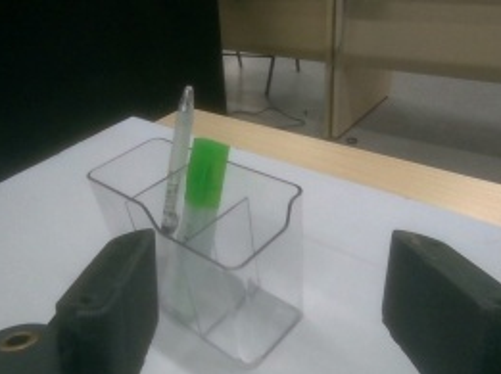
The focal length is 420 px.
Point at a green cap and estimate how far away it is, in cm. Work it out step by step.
Position in the image: (210, 152)
Edges: (200, 207), (211, 140)
Size in pixels = sqrt((211 - 200)^2 + (207 - 140)^2) = 68 px
Actual size ≈ 4.1 cm
Depth = focal length * actual size / size in pixels = 420 * 4.1 / 68 = 25.3 cm
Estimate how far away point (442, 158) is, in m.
1.659
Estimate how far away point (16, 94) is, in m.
1.016
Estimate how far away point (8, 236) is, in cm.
39.6
